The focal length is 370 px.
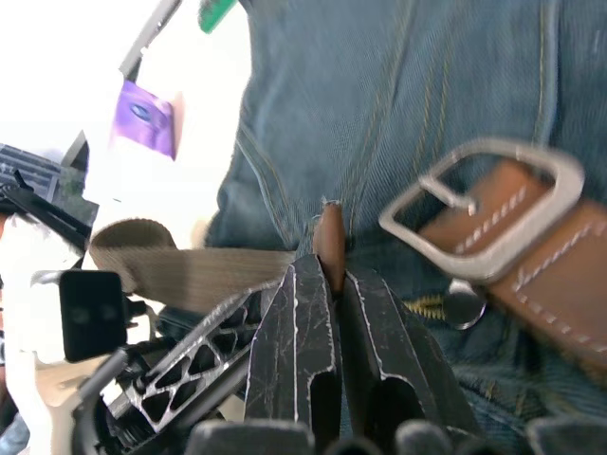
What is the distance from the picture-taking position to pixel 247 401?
0.057 m

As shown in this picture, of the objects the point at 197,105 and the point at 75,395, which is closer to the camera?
the point at 75,395

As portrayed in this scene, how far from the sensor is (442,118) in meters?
0.147

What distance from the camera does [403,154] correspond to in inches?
6.20

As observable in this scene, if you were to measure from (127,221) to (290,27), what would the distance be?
18.8 centimetres

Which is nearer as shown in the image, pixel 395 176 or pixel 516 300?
pixel 516 300

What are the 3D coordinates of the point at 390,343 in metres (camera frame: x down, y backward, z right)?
(0.020, -0.064, 0.015)

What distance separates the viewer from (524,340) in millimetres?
103

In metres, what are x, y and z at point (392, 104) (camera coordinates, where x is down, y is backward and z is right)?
(-0.057, -0.170, 0.040)

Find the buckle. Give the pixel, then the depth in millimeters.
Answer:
(484,208), 109 millimeters

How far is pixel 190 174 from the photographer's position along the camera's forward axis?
35.3 centimetres

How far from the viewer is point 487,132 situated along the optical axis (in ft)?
0.429

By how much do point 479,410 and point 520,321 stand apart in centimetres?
2.8

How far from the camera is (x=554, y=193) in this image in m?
0.097

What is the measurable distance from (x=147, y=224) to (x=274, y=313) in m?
0.248

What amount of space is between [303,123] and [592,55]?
140 millimetres

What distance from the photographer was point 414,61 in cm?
16.6
